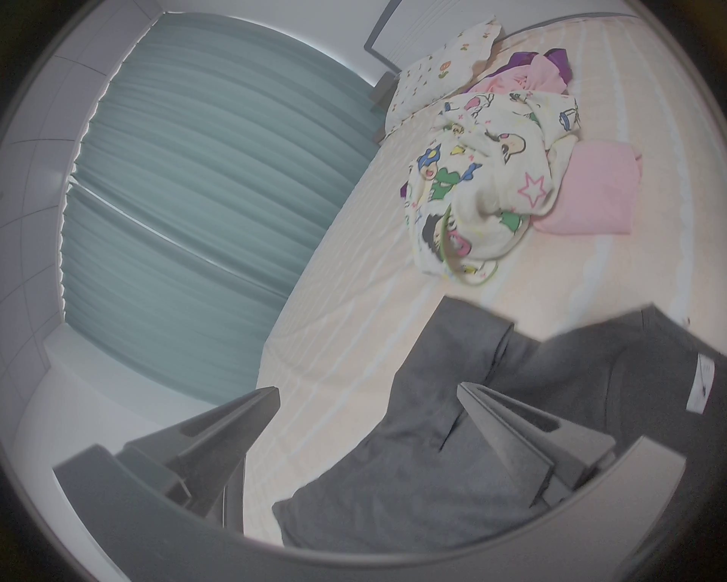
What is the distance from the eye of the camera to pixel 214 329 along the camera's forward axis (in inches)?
55.52

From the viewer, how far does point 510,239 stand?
0.474 feet

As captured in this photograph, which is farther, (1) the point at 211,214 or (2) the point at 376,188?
(1) the point at 211,214

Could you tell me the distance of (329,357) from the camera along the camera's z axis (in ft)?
1.265

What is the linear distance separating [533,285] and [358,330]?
26.4cm

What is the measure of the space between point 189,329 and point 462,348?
1988mm

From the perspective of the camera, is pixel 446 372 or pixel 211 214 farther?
pixel 211 214

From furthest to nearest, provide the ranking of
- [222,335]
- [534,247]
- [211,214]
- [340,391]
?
[222,335], [211,214], [340,391], [534,247]

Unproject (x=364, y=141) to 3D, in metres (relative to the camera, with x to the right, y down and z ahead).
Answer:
(0.016, -1.095, 1.222)

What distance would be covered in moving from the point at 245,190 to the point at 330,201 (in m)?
0.597

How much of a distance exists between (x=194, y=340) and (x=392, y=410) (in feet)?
6.405

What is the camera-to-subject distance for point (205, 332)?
4.558 ft

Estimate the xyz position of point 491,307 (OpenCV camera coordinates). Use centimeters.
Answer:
(12.0, 1.6, 16.3)

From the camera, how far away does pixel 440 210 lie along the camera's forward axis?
0.563 feet

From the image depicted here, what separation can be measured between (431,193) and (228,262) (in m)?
1.499

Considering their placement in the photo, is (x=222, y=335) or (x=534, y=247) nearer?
(x=534, y=247)

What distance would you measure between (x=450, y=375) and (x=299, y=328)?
59.3cm

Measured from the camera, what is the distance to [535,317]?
0.125 metres

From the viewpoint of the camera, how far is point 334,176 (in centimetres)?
125.5

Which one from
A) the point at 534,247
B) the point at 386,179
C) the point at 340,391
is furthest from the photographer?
the point at 386,179

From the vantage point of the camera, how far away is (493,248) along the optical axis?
5.96 inches

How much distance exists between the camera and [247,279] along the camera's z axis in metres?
1.346

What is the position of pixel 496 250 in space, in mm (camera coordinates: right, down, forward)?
(119, -36, 152)
